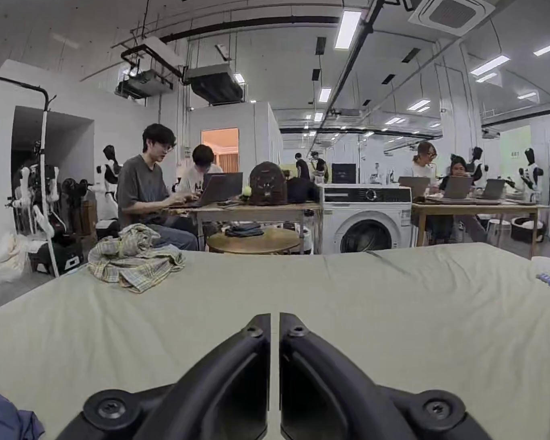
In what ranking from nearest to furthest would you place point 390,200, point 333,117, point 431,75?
point 390,200
point 431,75
point 333,117

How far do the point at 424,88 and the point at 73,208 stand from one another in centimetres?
981.4

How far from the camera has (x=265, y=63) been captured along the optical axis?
20.463 ft

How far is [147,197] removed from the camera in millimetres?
1452

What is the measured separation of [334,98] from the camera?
21.841ft

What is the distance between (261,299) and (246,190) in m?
0.88

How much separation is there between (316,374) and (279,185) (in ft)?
4.39

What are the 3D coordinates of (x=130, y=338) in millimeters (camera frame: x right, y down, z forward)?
(-301, 251, 380)

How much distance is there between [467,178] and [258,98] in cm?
710.1

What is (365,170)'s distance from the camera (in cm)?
737.0

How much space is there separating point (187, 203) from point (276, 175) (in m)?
0.62

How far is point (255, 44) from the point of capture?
5.24m

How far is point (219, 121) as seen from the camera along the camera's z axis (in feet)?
19.36

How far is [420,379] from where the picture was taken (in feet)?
0.89

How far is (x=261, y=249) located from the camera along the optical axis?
1523 mm

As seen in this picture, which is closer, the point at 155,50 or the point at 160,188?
the point at 160,188

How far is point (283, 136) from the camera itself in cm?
754.9

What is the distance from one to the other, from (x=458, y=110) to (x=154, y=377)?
755.1cm

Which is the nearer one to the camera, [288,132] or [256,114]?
[256,114]

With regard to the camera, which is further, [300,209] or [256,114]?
[256,114]

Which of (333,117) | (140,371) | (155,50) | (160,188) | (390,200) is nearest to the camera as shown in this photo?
(140,371)

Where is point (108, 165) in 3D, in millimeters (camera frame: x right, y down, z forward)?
(-2542, -811, 2827)

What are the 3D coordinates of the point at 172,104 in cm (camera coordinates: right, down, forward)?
(-275.8, -309.6, 523.8)
